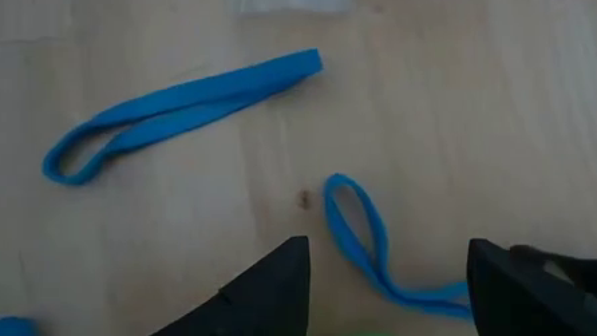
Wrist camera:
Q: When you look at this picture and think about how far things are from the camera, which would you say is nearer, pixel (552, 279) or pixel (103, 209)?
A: Pixel (552, 279) is closest.
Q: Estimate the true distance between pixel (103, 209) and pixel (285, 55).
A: I get 6.9 cm.
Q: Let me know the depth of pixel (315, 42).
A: 14.1 cm or so.
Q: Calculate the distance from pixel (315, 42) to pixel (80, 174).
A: That's roughly 7.9 cm.
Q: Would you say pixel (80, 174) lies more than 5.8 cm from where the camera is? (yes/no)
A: Yes
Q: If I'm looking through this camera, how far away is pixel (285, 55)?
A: Somewhere near 13.4 cm.
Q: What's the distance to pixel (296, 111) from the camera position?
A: Pixel (296, 111) sits about 13.7 cm away.
